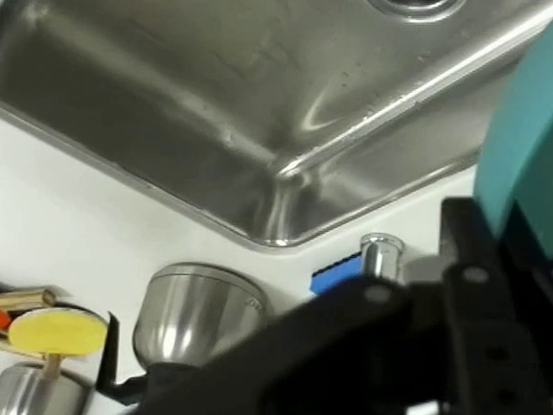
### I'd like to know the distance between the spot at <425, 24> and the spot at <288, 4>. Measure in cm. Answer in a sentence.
As the crow flies, the spot at <425, 24> to the spot at <288, 4> is 15.1 cm.

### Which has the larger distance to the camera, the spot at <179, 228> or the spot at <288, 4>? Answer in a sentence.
Given the spot at <179, 228> and the spot at <288, 4>, the farther one from the lens is the spot at <179, 228>.

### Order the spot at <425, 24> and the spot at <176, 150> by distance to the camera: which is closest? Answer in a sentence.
When the spot at <425, 24> and the spot at <176, 150> are compared by distance to the camera, the closer is the spot at <425, 24>.

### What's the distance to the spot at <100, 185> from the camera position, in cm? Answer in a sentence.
The photo places the spot at <100, 185> at a depth of 89.1 cm.

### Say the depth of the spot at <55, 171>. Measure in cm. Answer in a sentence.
The spot at <55, 171> is at a depth of 88.5 cm.

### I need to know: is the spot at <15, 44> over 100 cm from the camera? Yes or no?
no

